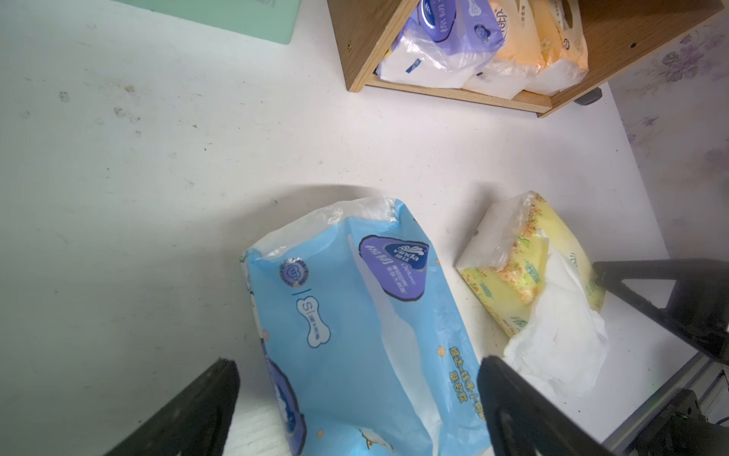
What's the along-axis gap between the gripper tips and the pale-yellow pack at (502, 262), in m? 0.101
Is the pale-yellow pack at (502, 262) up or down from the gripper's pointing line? down
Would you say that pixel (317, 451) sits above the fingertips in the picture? no
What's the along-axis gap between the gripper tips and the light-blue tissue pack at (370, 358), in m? 0.018
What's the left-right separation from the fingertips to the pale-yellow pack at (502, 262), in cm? right 11.0
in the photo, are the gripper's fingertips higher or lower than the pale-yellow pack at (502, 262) lower
